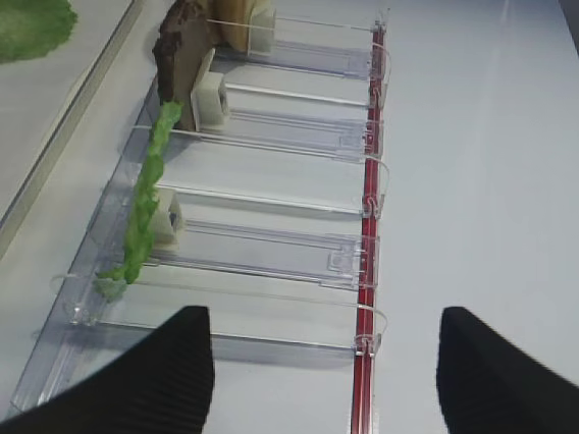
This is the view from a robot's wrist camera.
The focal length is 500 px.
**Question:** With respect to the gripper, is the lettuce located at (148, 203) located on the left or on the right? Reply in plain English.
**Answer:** Left, that's it.

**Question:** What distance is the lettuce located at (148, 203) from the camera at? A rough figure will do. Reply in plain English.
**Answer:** I'd say 23 cm.

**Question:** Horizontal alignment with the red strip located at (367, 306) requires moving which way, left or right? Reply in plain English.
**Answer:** The answer is right.

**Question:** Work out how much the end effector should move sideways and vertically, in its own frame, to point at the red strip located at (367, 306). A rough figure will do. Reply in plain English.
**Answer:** It's 3 cm to the right and 9 cm down in the gripper's frame.

